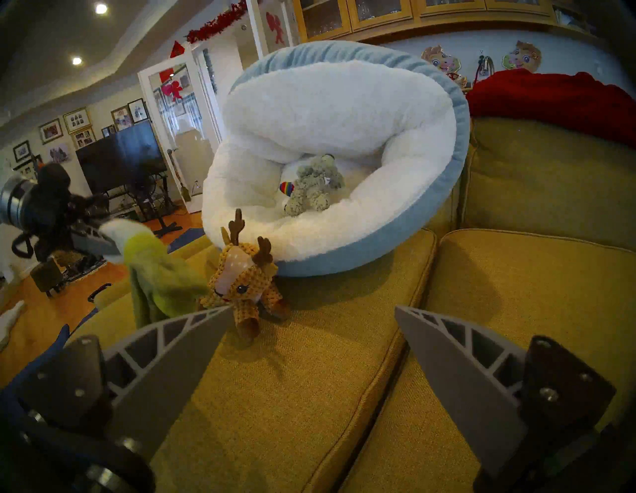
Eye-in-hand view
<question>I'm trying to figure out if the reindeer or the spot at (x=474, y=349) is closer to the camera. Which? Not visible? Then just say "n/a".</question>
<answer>The nearer one is the spot at (x=474, y=349).</answer>
